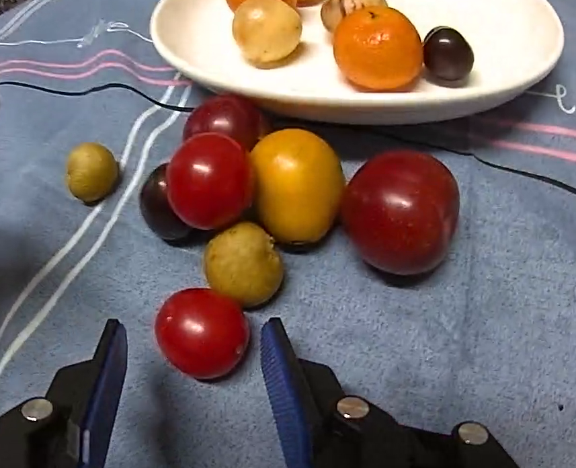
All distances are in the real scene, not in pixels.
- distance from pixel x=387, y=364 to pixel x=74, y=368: 9.2 cm
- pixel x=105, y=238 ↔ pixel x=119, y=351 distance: 8.4 cm
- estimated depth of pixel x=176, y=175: 12.8 cm
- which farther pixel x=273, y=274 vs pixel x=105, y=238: Pixel x=105, y=238
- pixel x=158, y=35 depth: 20.2 cm
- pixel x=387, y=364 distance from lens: 12.6 cm
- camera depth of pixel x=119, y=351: 10.0 cm
